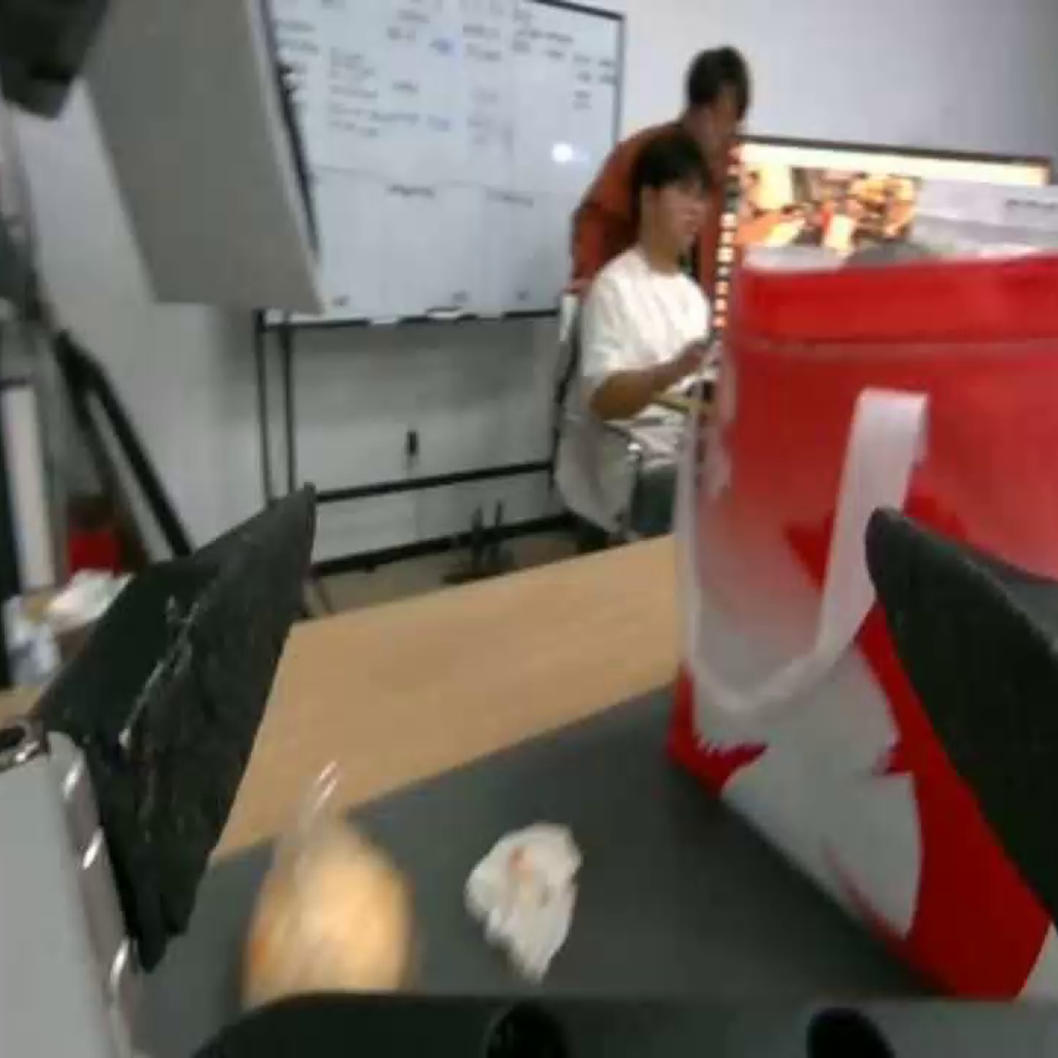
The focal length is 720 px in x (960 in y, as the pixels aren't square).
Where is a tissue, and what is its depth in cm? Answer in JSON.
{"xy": [526, 888], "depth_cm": 40.2}
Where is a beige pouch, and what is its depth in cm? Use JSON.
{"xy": [329, 913], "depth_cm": 33.2}
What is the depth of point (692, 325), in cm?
228.5
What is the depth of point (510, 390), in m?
3.421
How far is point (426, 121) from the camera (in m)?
2.784
